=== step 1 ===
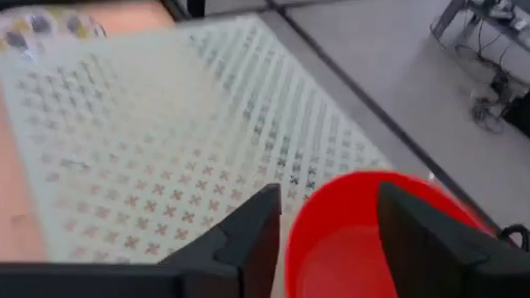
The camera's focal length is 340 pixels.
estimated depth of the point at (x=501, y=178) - 158.8 cm
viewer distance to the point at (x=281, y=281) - 19.1 cm
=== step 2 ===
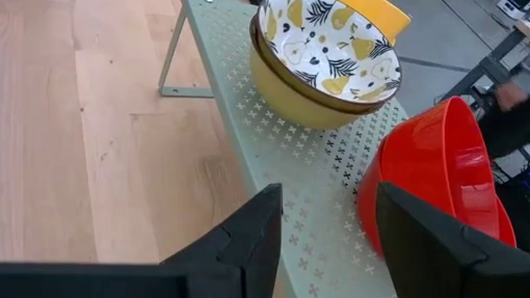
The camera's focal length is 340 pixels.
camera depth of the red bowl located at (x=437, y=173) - 17.7 cm
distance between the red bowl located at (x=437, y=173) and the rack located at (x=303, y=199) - 9.3 cm
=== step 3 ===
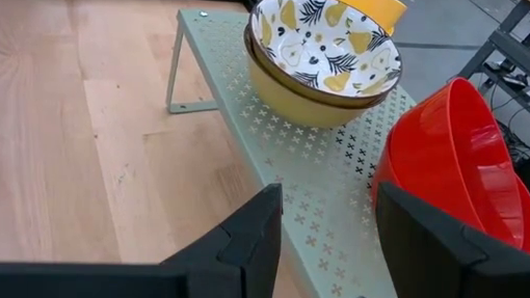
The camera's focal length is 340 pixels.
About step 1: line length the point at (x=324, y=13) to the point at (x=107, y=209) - 235.7 cm
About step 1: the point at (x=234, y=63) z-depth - 29.1 cm
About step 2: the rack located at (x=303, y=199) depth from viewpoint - 23.8 cm
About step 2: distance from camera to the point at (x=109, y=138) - 36.3 cm
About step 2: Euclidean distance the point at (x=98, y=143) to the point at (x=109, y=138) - 1.2 cm
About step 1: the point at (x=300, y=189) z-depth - 22.8 cm
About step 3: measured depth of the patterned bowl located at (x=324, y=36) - 27.4 cm
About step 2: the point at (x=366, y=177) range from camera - 24.4 cm
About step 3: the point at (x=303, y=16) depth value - 26.7 cm
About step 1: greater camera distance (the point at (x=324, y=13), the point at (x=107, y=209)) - the point at (x=324, y=13)
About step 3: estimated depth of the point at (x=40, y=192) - 32.8 cm
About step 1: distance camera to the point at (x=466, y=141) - 172.3 cm
